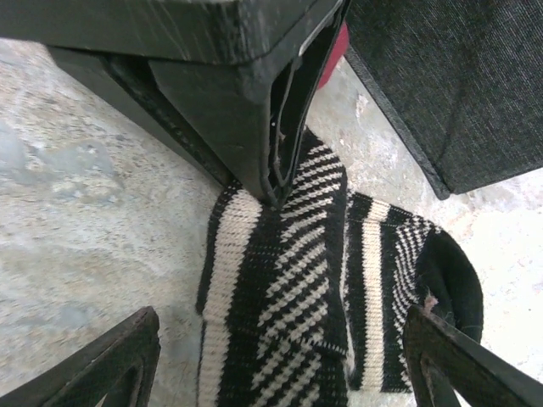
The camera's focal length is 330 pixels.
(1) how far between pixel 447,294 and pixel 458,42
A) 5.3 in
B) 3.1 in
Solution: A
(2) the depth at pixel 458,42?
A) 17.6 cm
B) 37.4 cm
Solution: A
